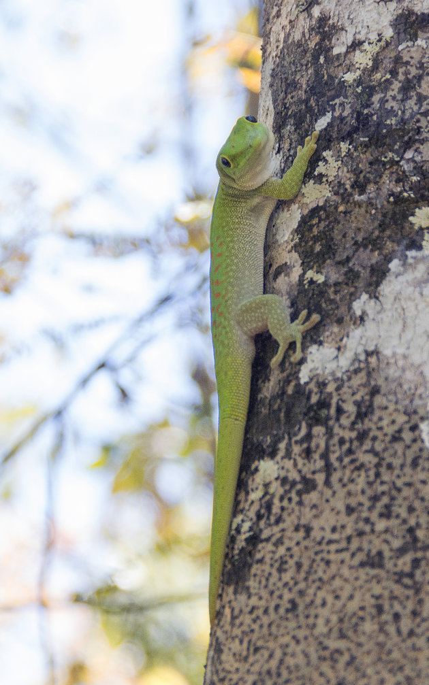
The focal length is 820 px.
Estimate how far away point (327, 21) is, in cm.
13.7
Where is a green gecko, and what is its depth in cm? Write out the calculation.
Pixel: (243, 301)
Edges: (212, 623), (260, 123)
Size in the image = √((260 − 212)² + (623 − 123)²) = 502 px
True size ≈ 9.5 cm
Depth = focal length × true size / size in the image = 820 × 9.5 / 502 = 15.5 cm
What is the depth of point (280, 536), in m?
0.108
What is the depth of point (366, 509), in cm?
10.2
